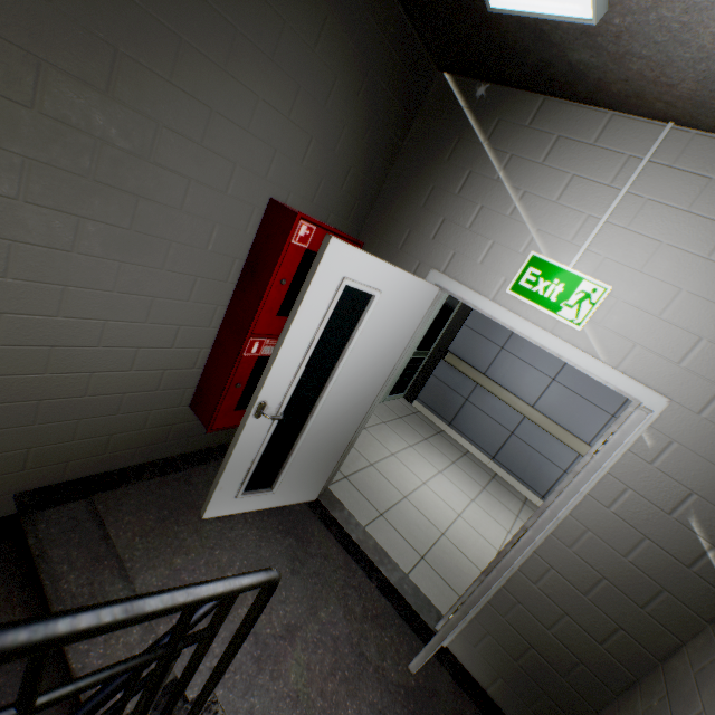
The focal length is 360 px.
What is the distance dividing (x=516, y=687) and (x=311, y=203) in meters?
3.39

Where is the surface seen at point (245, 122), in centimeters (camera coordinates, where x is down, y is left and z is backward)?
(-119, 57, -181)

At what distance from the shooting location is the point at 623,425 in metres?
1.64

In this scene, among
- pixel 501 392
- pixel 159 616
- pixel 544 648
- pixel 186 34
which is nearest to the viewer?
pixel 159 616

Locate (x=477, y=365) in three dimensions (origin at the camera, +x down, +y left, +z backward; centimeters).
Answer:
(13, -188, -559)

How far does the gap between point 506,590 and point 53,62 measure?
3.40 metres

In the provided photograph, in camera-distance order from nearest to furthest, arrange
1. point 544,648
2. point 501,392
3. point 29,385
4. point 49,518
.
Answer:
1. point 29,385
2. point 49,518
3. point 544,648
4. point 501,392

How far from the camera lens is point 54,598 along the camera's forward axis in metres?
1.75

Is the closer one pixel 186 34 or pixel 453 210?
pixel 186 34

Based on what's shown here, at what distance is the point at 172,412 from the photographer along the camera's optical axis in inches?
101

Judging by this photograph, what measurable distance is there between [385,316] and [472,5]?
163cm

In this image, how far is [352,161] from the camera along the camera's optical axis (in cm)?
243

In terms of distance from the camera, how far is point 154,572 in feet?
6.73

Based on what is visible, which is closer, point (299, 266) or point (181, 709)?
point (181, 709)

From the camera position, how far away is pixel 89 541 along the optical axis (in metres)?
2.03

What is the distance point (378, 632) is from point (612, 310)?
2.47 metres

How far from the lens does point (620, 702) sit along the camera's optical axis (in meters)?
1.92

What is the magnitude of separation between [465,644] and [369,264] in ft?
8.57

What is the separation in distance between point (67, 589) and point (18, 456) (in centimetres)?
76

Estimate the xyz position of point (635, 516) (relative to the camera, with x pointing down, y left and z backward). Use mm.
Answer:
(857, -1495, -1925)

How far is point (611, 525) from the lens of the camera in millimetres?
1982

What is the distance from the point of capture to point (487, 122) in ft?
7.68

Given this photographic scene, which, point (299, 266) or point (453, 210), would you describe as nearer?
point (299, 266)
